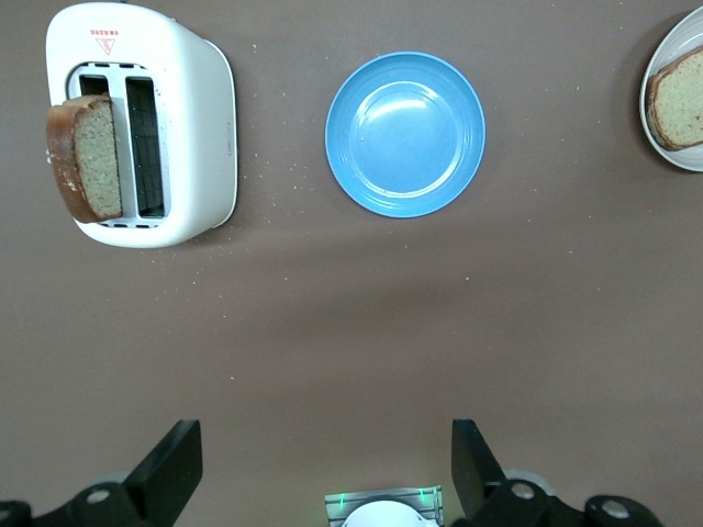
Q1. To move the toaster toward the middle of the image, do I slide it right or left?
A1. right

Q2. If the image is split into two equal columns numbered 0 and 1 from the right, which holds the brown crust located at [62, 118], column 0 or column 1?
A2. column 1

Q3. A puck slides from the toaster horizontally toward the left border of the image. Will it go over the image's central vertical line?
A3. no

